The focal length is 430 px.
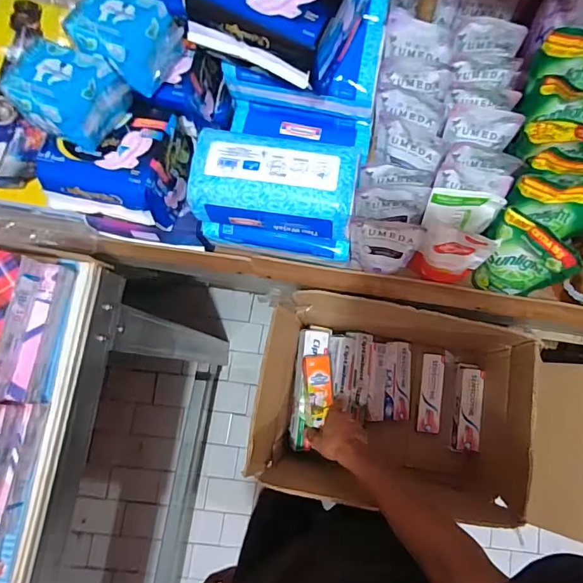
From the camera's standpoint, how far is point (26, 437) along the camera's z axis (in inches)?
22.81

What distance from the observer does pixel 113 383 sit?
1361 millimetres

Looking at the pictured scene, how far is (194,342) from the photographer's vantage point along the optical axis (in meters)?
1.07

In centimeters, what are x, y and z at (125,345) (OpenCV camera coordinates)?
(-26.8, 9.4, 76.1)

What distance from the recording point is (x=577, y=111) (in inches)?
19.69

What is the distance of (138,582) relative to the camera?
131.6cm

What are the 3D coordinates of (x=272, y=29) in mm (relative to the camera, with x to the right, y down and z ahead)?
(-15, -265, 466)

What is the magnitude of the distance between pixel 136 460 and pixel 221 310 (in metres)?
0.52

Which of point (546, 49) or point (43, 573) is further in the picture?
point (43, 573)

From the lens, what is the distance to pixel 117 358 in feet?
4.45

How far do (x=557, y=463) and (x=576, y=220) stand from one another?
0.40 metres

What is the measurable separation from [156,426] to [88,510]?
11.34 inches

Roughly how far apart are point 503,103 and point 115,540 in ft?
4.89

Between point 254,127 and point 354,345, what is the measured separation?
432mm

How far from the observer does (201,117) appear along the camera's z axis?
56.8cm

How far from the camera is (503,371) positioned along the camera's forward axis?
2.295 feet

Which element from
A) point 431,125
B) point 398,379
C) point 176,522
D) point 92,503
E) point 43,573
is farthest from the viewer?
point 92,503

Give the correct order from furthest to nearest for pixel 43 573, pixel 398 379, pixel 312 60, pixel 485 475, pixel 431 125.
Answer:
pixel 398 379 > pixel 485 475 > pixel 43 573 > pixel 431 125 > pixel 312 60

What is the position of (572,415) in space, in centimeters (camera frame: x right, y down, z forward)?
(45.1, 20.0, 61.1)

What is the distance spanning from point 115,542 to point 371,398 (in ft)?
3.25

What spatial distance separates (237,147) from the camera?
52.0cm

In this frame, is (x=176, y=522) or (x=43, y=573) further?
(x=176, y=522)

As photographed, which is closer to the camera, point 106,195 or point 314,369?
point 106,195
